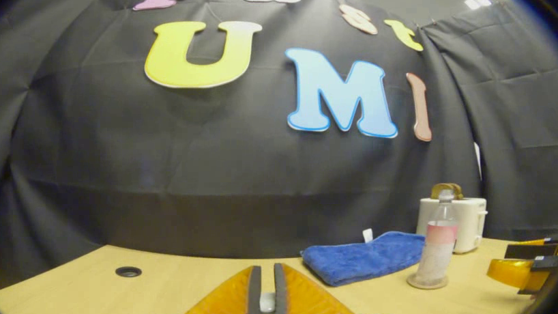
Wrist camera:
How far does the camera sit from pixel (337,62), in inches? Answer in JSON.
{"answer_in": 27.0}

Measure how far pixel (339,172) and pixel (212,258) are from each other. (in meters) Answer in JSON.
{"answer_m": 0.445}

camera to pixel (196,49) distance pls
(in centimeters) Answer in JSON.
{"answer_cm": 57.0}

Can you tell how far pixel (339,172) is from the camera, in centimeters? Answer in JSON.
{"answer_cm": 61.0}

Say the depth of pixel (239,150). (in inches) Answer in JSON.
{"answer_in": 21.7}

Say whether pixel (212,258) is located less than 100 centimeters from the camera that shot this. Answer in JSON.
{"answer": true}

